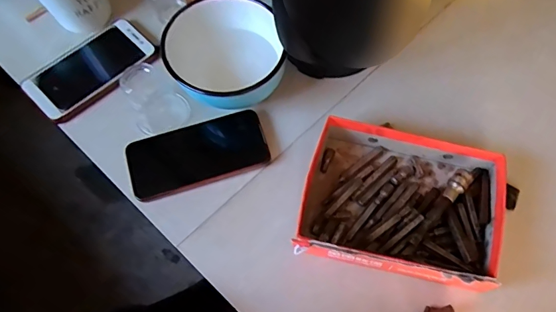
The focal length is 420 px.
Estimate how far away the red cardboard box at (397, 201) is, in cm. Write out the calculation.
Edge pixels: (305, 182), (504, 224)
Actual size ≈ 22.4 cm
Size in the image = √((504 − 305)² + (224 − 182)²) = 203 px
Depth = focal length × actual size / size in the image = 420 × 22.4 / 203 = 46.3 cm
